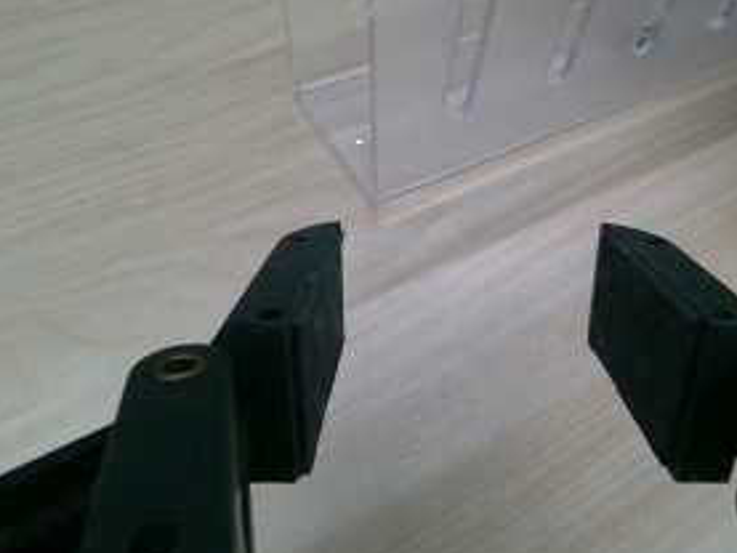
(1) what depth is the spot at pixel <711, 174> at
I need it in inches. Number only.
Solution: 7.9
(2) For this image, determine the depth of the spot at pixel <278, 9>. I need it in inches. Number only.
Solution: 10.1
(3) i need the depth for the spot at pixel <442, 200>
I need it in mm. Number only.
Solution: 194
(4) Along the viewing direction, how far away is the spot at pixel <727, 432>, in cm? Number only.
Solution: 7.6
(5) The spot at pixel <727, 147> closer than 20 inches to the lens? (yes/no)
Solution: Yes
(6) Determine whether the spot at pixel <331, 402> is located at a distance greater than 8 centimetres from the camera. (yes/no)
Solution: Yes
